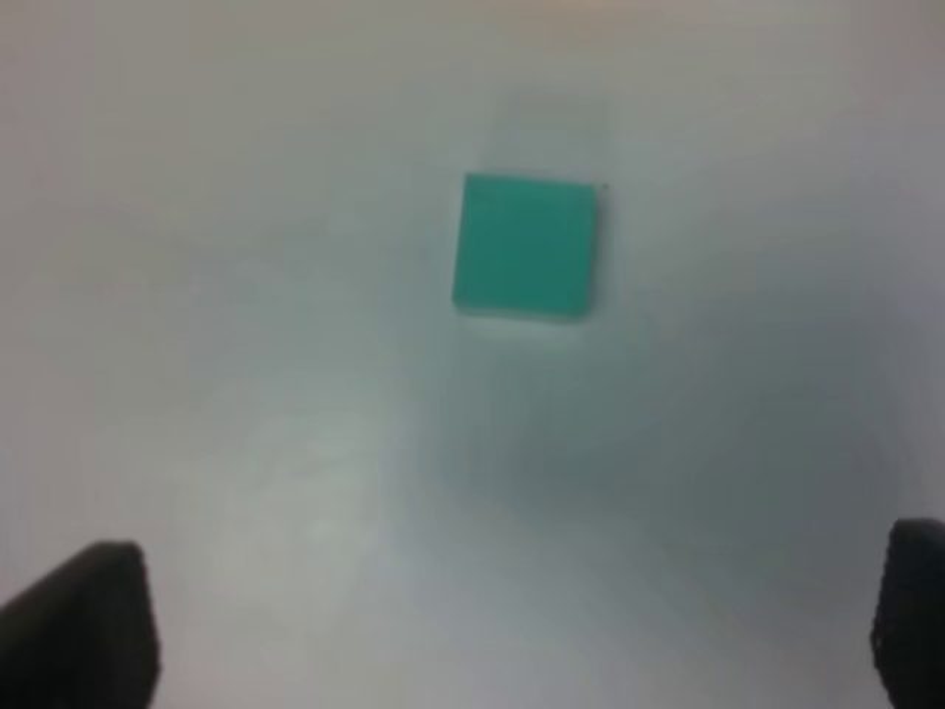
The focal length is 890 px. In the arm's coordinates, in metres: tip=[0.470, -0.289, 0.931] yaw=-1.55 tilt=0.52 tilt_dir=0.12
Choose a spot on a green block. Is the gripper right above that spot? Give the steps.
Green block: pixel (526, 229)
Going straight down, the gripper lands at: (514, 515)
Error right in the picture ≈ 0.006 m
Error up in the picture ≈ 0.089 m
Picture right, in the arm's axes = (cos(yaw), sin(yaw)) = (cos(-1.55), sin(-1.55)) = (0.021, -1.000)
Picture up, in the arm's axes = (-sin(yaw), cos(yaw)) = (1.000, 0.021)
Move = error right · picture right + error up · picture up = 0.006 · (0.021, -1.000) + 0.089 · (1.000, 0.021) = (0.089, -0.004) m
New position = tip + move = (0.470, -0.289) + (0.089, -0.004) = (0.559, -0.293) m
Distance to move = √(0.089² + (-0.004)²) = 0.089 m
Lined up (within 0.02 m)? 0.089 ≥ 0.02, so no
